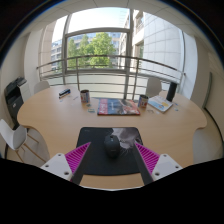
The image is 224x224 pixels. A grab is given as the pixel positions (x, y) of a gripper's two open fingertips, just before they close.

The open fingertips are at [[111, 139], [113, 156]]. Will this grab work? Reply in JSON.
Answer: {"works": false, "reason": "slips"}

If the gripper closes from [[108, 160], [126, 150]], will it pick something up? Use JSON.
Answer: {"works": false, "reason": "slips"}

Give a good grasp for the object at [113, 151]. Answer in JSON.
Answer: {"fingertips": [[101, 147], [121, 145]]}

